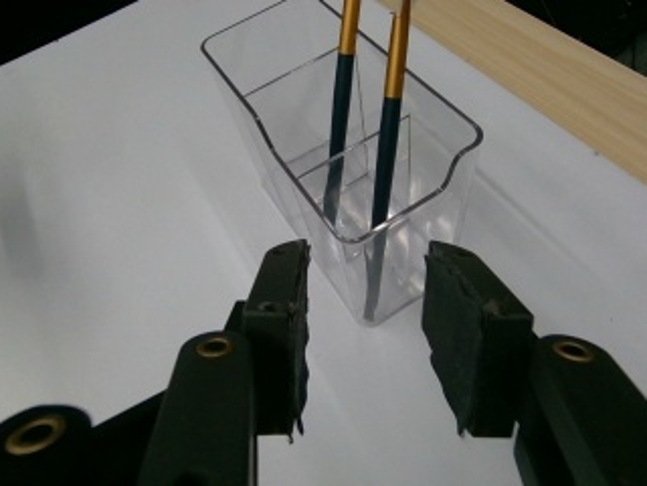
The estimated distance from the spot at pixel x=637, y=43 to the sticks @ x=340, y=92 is 1759 mm.
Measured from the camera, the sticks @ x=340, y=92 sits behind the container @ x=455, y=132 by 35 mm.
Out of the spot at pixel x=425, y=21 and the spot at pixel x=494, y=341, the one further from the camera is the spot at pixel x=425, y=21.
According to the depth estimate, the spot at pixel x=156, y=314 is 252 mm from the camera.
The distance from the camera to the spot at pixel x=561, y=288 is 224 mm.
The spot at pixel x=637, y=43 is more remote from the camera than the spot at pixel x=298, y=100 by 1264 mm.
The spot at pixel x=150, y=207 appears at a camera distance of 296 mm.
